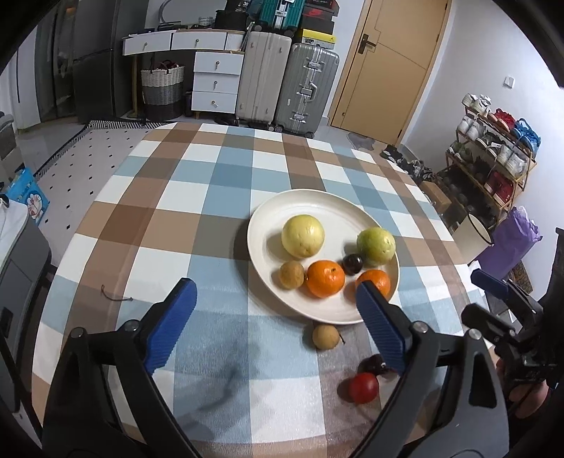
more distant of the point at 154,150 / the point at 136,135: The point at 136,135.
viewer distance to the point at 306,368: 167 mm.
the point at 309,212 depth estimate: 309 mm.
lens-to-point at 289,387 distance: 152 mm.
which farther the point at 240,264 vs the point at 142,306: The point at 240,264.
distance from the point at 142,306 to the point at 289,387: 158 mm.
